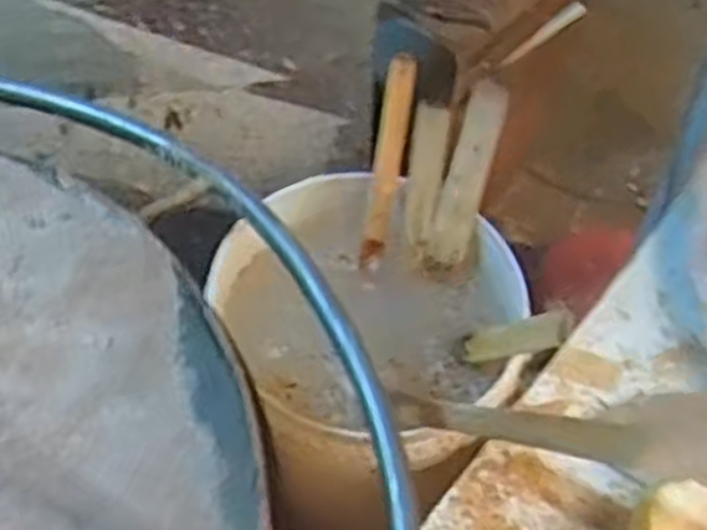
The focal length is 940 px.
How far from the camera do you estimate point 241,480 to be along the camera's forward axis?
1.784ft

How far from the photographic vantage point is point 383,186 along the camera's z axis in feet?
2.975

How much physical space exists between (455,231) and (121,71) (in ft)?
1.271

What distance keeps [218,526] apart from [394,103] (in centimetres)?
48.1

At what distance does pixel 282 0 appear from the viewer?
3.073ft

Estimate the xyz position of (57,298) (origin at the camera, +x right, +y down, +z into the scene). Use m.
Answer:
(-0.194, 0.022, 0.612)

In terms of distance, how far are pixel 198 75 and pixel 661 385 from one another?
55.4 centimetres

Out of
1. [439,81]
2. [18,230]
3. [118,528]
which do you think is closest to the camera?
[118,528]

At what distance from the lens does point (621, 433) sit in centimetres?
60.9

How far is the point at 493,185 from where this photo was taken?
181.9cm

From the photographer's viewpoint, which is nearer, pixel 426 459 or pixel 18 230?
pixel 18 230

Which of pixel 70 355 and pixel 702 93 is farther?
pixel 702 93

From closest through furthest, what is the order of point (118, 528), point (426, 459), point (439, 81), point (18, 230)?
point (118, 528) → point (18, 230) → point (426, 459) → point (439, 81)

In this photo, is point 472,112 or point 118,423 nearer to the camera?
point 118,423

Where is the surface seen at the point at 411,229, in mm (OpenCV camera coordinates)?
(56, -35, 916)

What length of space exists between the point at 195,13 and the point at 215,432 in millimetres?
520

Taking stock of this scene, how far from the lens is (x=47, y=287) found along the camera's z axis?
618 millimetres

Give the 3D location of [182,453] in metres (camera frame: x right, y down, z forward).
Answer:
(-0.101, 0.111, 0.551)

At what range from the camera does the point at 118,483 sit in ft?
1.771

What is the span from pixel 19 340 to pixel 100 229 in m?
0.100

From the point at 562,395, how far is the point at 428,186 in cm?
23.3

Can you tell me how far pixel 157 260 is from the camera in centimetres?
63.7

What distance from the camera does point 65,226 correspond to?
0.652 m
